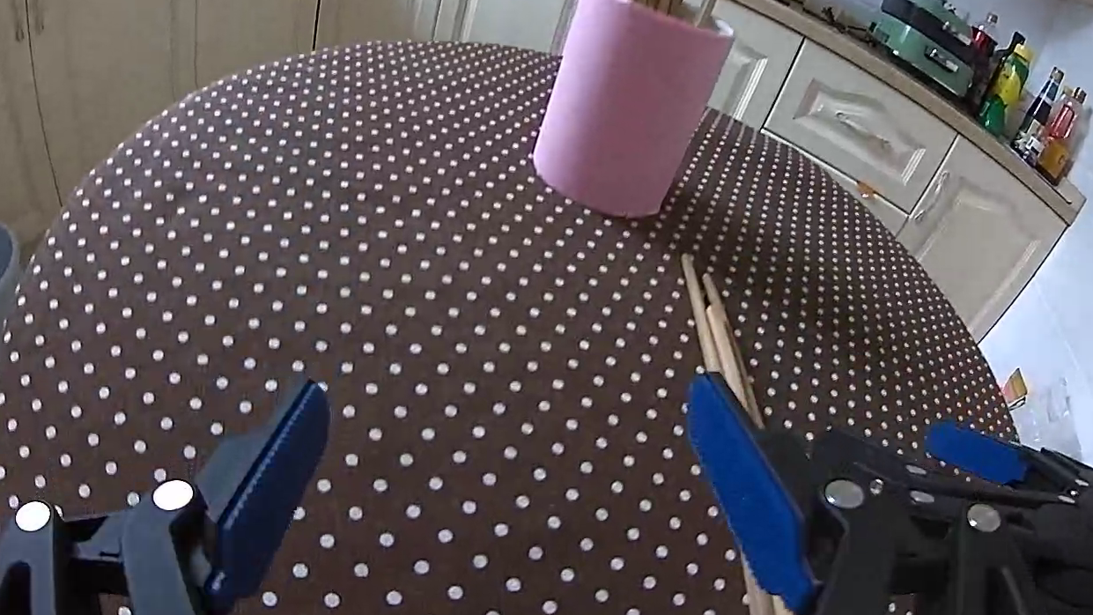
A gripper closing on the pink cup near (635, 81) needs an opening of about 2.9 in.
